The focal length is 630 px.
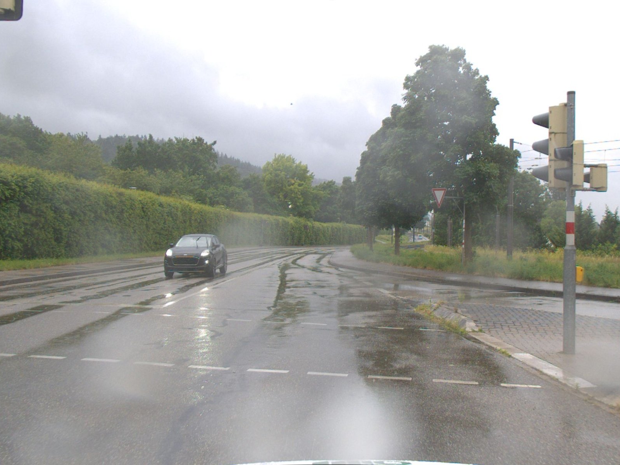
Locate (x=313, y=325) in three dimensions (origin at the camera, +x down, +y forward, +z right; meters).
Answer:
(1.51, 10.73, 0.06)

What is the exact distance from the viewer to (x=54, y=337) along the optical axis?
9305 mm

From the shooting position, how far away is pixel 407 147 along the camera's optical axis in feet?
85.9

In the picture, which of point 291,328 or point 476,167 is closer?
point 291,328

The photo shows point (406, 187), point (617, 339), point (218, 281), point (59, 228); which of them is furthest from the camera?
point (59, 228)

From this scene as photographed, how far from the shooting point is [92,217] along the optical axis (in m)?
32.9

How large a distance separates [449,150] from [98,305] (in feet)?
54.0

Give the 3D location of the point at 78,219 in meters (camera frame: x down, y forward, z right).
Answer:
(-0.63, 31.11, -11.36)

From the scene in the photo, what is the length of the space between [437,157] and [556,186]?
1791cm

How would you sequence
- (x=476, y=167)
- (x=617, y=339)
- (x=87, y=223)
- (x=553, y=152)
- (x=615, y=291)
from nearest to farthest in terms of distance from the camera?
(x=553, y=152), (x=617, y=339), (x=615, y=291), (x=476, y=167), (x=87, y=223)

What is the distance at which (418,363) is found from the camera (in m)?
7.57

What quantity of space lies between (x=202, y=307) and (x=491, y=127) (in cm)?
1854

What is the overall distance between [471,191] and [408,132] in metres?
3.61

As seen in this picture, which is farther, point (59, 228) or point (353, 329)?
point (59, 228)

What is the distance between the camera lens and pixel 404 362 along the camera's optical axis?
299 inches

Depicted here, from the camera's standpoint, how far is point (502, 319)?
1094 cm

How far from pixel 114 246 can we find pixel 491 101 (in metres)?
22.4

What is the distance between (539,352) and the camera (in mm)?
8502

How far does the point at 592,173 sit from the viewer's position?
8548mm

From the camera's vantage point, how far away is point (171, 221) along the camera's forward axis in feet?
156

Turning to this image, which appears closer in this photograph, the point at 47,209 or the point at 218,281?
the point at 218,281

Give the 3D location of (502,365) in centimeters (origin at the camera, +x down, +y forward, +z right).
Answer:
(153, 749, 232)

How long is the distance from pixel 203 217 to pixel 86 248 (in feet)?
85.2
